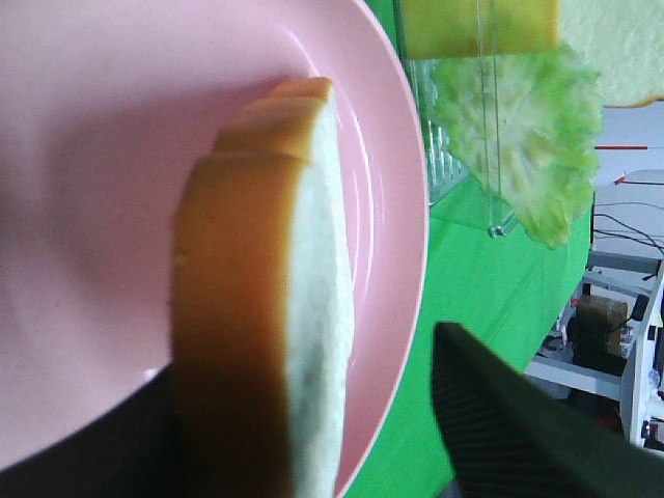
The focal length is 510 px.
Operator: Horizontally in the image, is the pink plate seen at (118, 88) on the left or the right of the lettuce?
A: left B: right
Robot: A
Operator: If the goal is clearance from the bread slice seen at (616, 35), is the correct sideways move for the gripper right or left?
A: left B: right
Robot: A
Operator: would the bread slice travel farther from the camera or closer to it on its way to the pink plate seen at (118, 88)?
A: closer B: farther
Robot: A
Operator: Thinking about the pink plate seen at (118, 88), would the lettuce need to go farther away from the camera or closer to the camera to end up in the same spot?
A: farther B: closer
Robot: B
